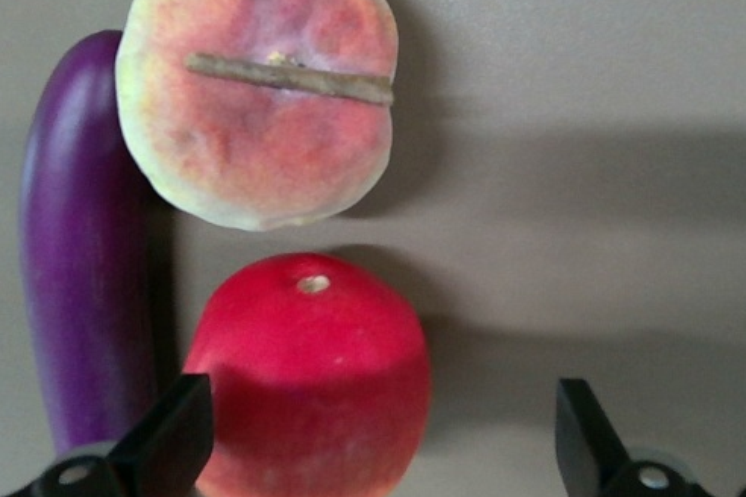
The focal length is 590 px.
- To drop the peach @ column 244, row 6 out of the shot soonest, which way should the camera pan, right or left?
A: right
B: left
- A
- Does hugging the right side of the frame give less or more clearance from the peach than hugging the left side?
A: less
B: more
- B
